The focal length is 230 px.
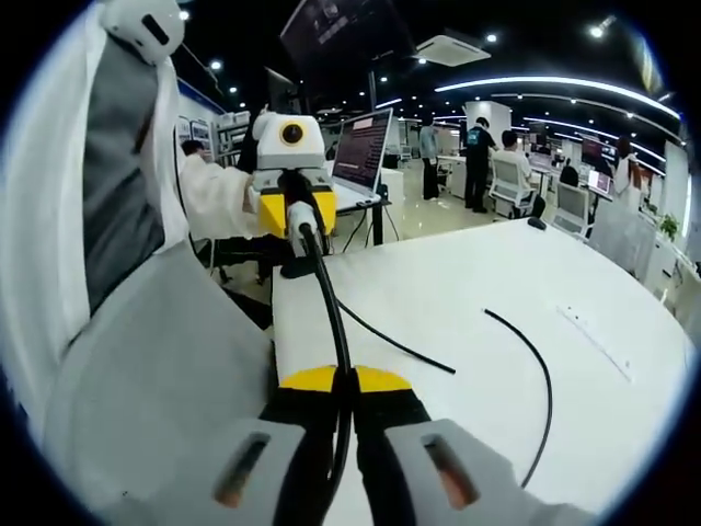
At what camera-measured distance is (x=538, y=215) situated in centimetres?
224.9

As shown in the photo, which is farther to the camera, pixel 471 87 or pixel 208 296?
pixel 471 87

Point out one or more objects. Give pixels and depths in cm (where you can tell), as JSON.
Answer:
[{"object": "table", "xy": [459, 284], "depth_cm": 48.6}, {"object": "cable gland", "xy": [297, 226]}]

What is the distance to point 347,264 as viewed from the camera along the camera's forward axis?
0.60 m

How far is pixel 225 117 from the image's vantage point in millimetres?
3218

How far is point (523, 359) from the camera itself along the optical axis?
28.1cm

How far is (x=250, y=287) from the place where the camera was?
169.1 centimetres

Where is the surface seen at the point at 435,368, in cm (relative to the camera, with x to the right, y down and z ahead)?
(12.7, 15.7, 30.6)

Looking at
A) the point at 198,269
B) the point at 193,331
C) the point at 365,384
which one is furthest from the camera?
the point at 198,269

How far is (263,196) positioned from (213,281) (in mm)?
205

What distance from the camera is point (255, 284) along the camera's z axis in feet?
5.68

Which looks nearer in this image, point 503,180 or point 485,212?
point 503,180

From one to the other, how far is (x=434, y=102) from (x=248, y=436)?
6586mm

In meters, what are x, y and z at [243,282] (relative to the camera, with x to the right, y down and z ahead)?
(-0.890, 0.146, 1.769)

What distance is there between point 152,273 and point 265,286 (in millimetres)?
1573

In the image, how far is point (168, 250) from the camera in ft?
0.75

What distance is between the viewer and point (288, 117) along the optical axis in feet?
0.69

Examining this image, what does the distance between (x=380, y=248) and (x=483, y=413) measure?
514 mm
